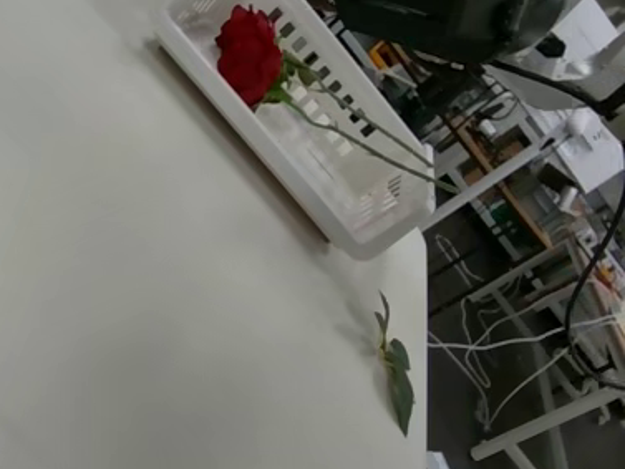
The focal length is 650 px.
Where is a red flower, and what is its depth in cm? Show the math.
Pixel: (251, 55)
Edge pixels: (224, 26), (276, 79)
Size in the image = √((276 - 224)² + (79 - 26)²) = 74 px
True size ≈ 8.4 cm
Depth = focal length × true size / size in the image = 650 × 8.4 / 74 = 73.8 cm
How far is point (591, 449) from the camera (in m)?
4.135
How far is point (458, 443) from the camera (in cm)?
279.1
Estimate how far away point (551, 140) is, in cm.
251.9
